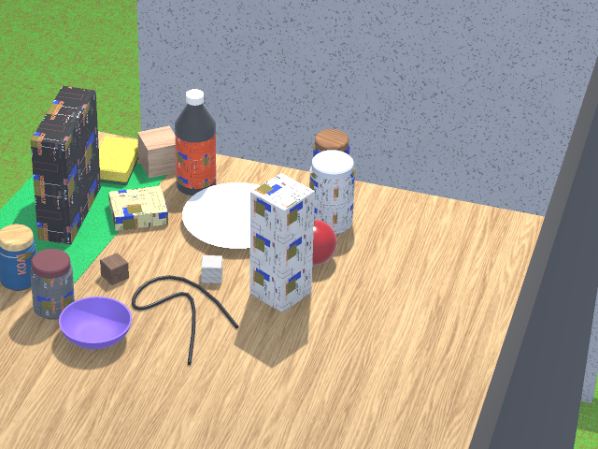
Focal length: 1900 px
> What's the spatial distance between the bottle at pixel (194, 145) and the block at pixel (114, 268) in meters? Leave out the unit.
0.28
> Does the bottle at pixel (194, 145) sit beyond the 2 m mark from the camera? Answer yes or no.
yes
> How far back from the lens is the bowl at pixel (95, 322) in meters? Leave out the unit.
2.99
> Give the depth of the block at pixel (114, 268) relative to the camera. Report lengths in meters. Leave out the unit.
3.06
